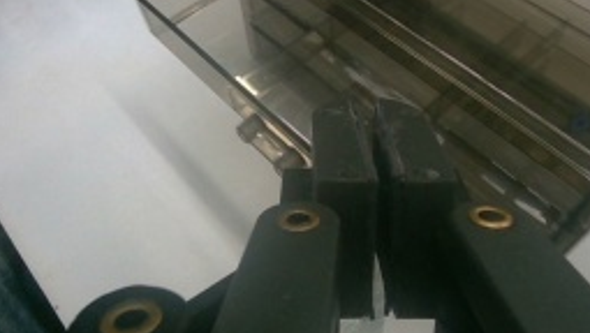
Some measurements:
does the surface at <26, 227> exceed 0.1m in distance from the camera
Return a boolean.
True

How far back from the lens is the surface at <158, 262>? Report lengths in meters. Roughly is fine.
0.28m or so.

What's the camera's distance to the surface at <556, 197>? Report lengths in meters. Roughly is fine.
Its depth is about 0.19m.

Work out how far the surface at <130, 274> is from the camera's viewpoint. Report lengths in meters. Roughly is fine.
Roughly 0.28m.

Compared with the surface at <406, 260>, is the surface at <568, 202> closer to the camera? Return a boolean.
False

